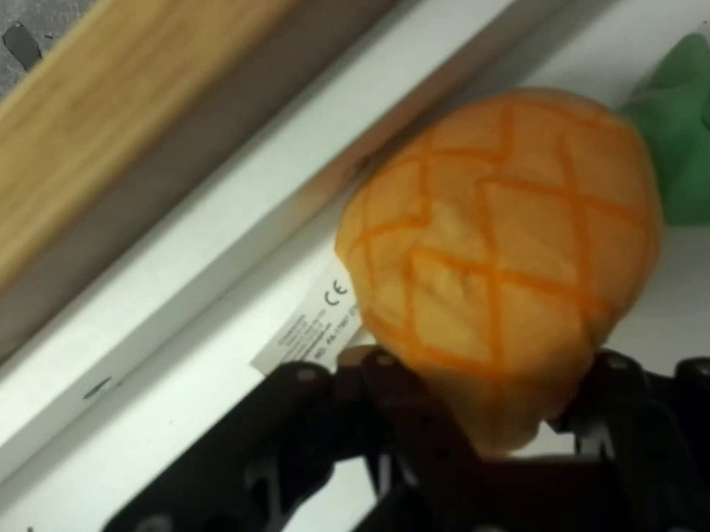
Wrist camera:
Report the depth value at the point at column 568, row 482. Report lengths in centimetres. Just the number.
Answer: 9.1
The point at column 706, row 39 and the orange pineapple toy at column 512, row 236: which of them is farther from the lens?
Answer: point at column 706, row 39
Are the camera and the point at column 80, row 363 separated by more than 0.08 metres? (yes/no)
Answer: Yes
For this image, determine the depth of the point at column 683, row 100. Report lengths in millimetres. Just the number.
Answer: 150
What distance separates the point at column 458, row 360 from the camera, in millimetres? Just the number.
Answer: 115
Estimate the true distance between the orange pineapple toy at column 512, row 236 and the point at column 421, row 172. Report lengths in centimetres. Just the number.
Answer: 2.6
